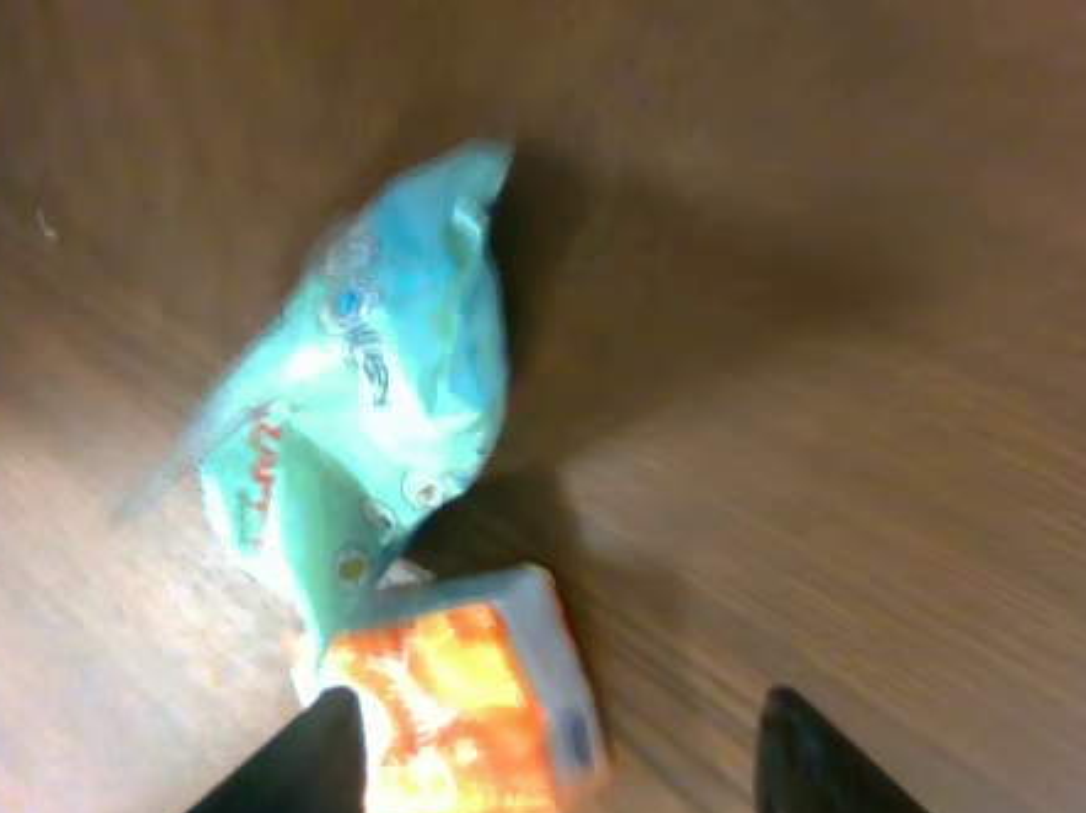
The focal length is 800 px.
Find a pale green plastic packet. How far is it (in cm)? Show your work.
Position in the image: (345, 428)
Endpoints: (287, 302), (486, 455)
Apparent size = sqrt((486 - 287)^2 + (455 - 302)^2) = 251 px
Physical size ≈ 5.4 cm
Depth = focal length * physical size / apparent size = 800 * 5.4 / 251 = 17.2 cm
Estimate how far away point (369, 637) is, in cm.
18.5
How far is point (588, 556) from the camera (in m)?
0.187
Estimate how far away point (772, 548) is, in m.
0.164
